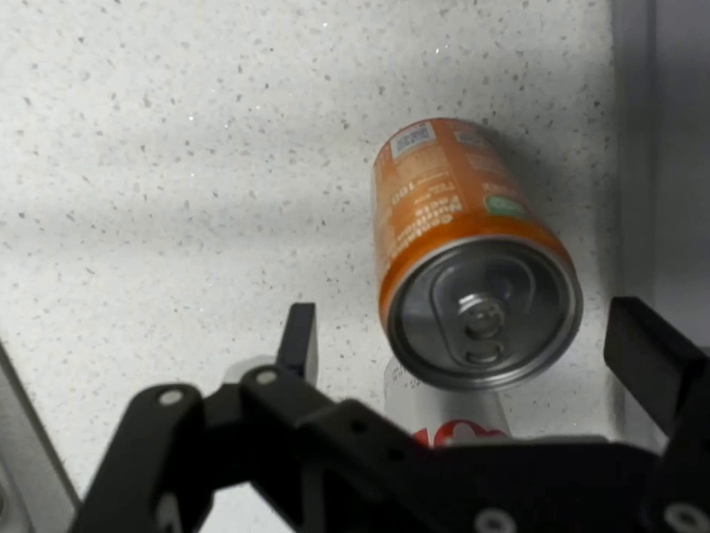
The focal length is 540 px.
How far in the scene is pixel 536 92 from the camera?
217 millimetres

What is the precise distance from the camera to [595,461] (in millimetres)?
88

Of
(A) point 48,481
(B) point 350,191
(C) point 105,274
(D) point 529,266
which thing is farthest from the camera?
(A) point 48,481

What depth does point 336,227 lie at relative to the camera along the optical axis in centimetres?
24.9

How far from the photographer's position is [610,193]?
0.788ft

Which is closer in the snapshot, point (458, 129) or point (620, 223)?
point (458, 129)

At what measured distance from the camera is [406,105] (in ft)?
0.721

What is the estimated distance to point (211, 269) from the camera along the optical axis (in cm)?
26.0

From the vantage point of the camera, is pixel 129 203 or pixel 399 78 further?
pixel 129 203

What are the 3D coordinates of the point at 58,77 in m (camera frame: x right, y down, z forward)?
(-0.117, -0.075, 0.214)

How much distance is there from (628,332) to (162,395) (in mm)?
117

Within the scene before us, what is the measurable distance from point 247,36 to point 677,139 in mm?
181

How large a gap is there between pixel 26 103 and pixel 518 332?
8.23 inches

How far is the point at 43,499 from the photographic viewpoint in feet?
1.143

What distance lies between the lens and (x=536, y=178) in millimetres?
236

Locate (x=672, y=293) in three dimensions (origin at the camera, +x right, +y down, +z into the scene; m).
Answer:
(0.157, 0.013, 0.265)

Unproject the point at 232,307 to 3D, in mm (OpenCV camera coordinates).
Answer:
(-61, 21, 272)

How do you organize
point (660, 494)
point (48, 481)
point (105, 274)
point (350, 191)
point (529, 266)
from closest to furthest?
point (660, 494) → point (529, 266) → point (350, 191) → point (105, 274) → point (48, 481)

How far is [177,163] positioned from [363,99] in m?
0.084

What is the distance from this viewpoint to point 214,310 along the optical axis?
27.3cm

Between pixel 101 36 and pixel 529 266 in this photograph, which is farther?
pixel 101 36

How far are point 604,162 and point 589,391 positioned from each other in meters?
0.137

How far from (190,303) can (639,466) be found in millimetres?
225
